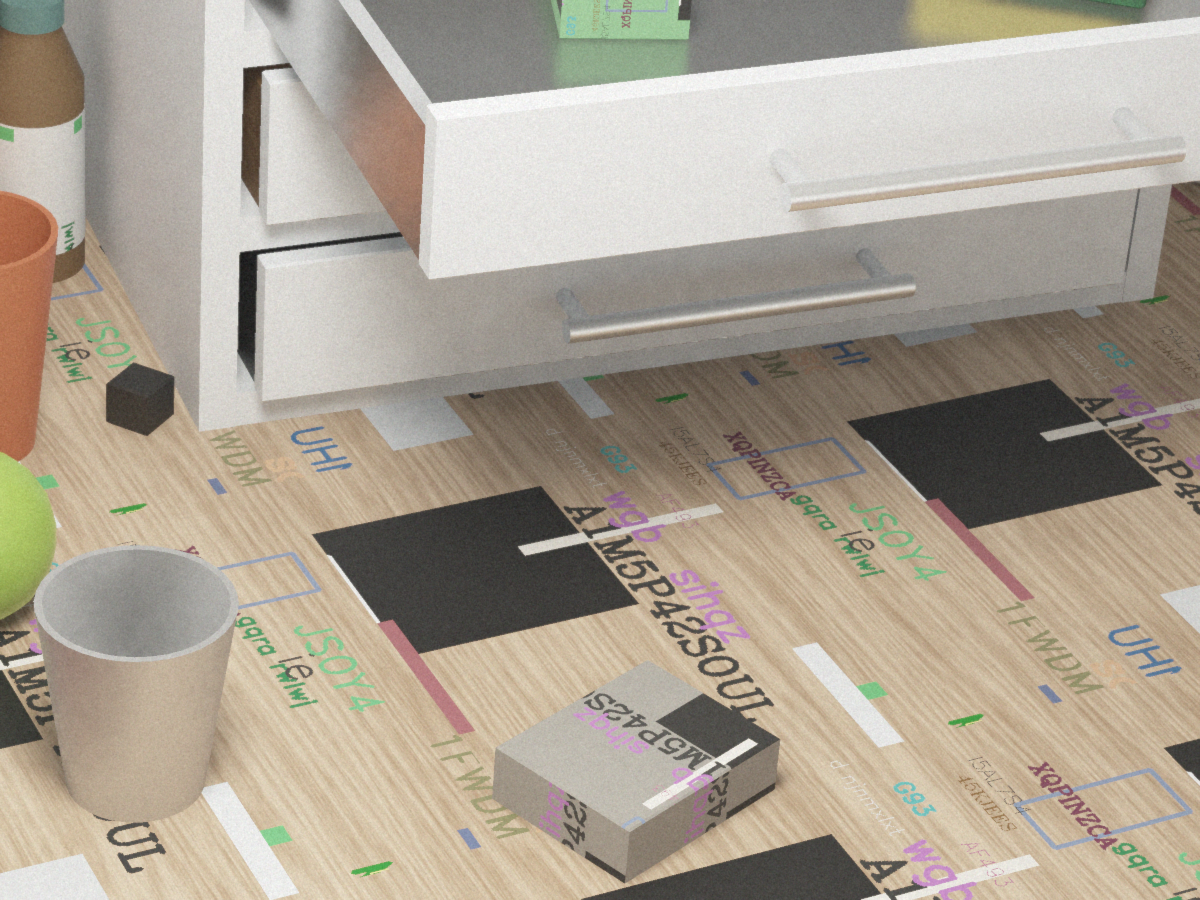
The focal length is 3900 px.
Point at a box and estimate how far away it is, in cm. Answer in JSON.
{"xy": [635, 770], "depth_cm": 149.8}
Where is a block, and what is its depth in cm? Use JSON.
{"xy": [140, 399], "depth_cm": 171.2}
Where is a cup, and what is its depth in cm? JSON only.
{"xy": [135, 705], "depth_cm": 145.2}
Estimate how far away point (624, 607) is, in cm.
163.6
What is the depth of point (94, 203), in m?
1.861
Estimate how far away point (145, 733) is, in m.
1.462
